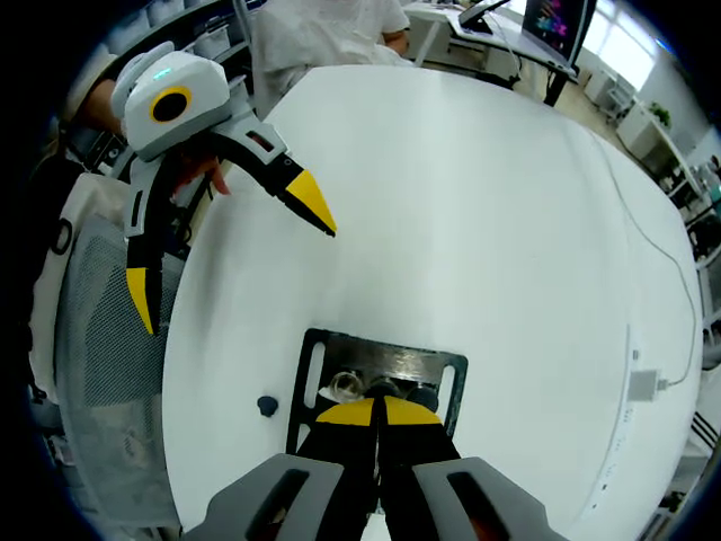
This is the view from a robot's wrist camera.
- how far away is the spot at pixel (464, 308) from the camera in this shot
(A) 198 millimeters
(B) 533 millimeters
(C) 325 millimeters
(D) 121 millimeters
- A
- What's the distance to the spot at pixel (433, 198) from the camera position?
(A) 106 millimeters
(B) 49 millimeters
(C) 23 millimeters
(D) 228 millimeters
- D
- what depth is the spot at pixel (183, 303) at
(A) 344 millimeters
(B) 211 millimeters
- B
